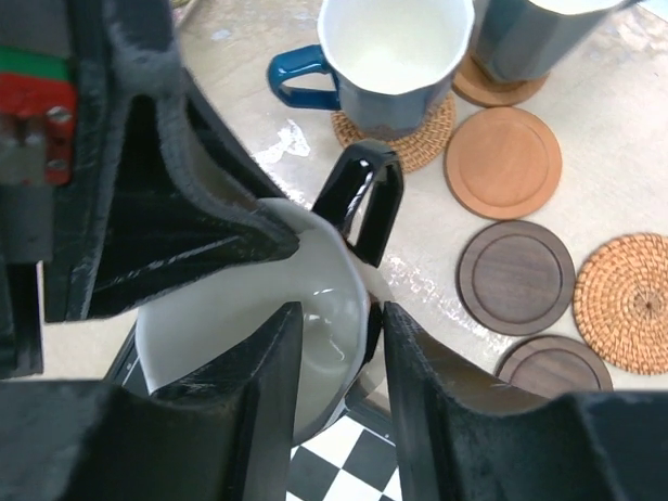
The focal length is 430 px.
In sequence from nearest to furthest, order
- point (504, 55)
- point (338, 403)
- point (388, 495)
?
1. point (338, 403)
2. point (504, 55)
3. point (388, 495)

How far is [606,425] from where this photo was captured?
31mm

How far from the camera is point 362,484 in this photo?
0.31 m

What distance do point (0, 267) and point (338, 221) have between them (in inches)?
3.67

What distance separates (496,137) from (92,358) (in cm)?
37.5

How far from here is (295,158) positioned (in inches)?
13.94

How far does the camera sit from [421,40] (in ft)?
0.82

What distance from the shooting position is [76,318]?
0.12 meters

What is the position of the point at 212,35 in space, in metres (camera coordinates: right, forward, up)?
(-0.104, 0.368, 0.183)

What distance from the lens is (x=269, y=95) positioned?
0.36 metres

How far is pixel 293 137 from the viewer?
0.35m

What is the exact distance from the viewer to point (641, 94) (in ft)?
1.09

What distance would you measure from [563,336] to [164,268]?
30.9 centimetres

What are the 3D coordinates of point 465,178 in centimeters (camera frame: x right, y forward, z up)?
(10.4, 33.4, 5.7)

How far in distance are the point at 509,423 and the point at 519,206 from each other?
32.0 centimetres

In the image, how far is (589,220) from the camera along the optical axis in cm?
32.9

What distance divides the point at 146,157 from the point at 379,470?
29.7cm

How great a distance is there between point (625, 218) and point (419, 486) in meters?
0.34

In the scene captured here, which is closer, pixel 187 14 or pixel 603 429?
pixel 603 429

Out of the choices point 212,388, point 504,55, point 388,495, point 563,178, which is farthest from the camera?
point 563,178

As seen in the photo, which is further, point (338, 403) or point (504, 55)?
point (504, 55)

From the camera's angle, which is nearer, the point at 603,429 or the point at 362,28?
the point at 603,429

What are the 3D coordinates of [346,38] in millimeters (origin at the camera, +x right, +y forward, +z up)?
(7, 246, 121)
